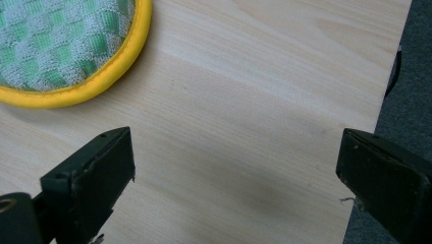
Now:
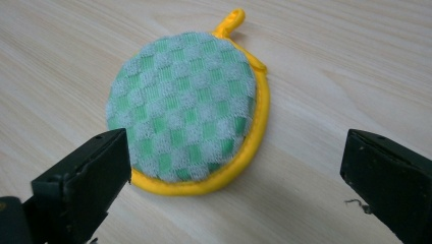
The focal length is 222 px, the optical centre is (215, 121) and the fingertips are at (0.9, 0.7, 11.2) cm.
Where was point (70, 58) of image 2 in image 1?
out of view
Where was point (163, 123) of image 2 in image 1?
[26, 28]
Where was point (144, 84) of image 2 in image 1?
out of view
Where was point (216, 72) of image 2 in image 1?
out of view
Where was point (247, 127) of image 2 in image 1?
[122, 26]
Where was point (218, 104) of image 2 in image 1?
[87, 2]
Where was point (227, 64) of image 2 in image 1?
out of view
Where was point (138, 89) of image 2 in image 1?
out of view
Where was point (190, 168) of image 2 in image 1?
[59, 69]
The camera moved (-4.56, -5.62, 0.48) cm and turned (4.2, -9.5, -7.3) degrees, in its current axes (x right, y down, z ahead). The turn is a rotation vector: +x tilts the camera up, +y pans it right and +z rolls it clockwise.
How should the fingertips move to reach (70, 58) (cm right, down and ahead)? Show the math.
In image 1: out of view, so can't triangulate
Depth ≈ 21.0 cm
Right of the camera ≈ -13.8 cm
Down from the camera ≈ -6.1 cm
Offset = (right, down, depth) − fingertips = (-13.8, -6.1, 21.0) − (0.9, 0.7, 11.2) = (-14.7, -6.8, 9.8) cm
Between the fingers? no
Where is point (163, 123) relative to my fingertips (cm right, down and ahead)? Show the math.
In image 1: (26, 28)
Lens distortion: small
Without the rotation = (26, 28) rotated by (-4.2, 9.5, 7.3) degrees = (96, 38)
Disparity in y = 38 − 123 = -85 px
Pixels from centre = 38 − 121 = -83 px
Depth = (focal length × move down − pixels from centre × move ahead) ÷ disparity = (222 × (-5.62) − (-83) × 0.48) ÷ (-85) = (-1247.64 − (-39.84)) ÷ (-85) = -1207.8 ÷ (-85) = 14.2 cm
Right of the camera = (x − centre x) × depth ÷ focal length = (163 − 215) × 14.2 ÷ 222 = -3.3 cm
Down from the camera = (y − centre y) × depth ÷ focal length = (123 − 121) × 14.2 ÷ 222 = 0.1 cm
Offset = (right, down, depth) − fingertips = (-3.3, 0.1, 14.2) − (0.9, 0.7, 11.2) = (-4.2, -0.6, 3.0) cm
Between the fingers? no
